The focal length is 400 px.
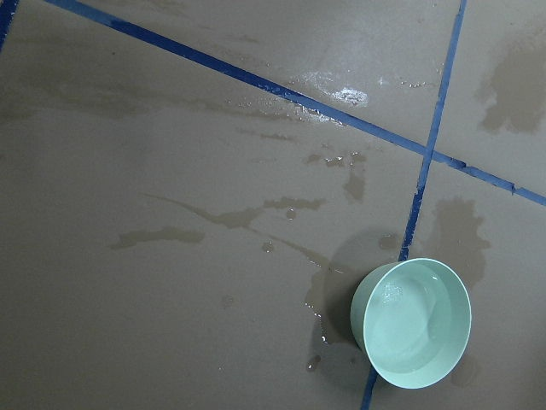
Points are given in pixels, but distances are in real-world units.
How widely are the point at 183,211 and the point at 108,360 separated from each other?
0.134m

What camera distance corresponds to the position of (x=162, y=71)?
33.4cm

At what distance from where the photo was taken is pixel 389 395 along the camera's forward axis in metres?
0.404

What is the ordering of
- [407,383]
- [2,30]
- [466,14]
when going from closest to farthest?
[2,30] → [407,383] → [466,14]

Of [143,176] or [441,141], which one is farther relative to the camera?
[441,141]

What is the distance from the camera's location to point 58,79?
0.308 meters

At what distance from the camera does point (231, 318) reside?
1.155 ft

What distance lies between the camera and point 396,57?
0.408m

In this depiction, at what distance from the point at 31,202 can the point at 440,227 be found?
1.262 feet

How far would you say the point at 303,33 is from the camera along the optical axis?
375 millimetres

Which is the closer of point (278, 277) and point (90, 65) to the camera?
point (90, 65)

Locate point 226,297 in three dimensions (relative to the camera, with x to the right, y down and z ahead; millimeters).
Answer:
(-41, 80, 351)

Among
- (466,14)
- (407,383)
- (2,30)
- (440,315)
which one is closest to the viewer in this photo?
(2,30)

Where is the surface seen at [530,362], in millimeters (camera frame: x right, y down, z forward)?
(304, 184, 467)

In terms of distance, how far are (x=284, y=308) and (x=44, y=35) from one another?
301 mm

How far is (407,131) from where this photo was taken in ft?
1.352

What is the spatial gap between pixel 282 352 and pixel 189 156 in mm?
197

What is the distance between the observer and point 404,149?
16.20 inches

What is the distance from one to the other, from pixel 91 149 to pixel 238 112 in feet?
0.413

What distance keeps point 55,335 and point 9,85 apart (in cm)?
19.3

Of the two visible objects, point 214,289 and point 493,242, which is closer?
point 214,289

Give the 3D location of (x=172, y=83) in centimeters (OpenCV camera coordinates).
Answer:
(-8.5, -10.5, 33.6)

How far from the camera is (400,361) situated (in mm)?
393
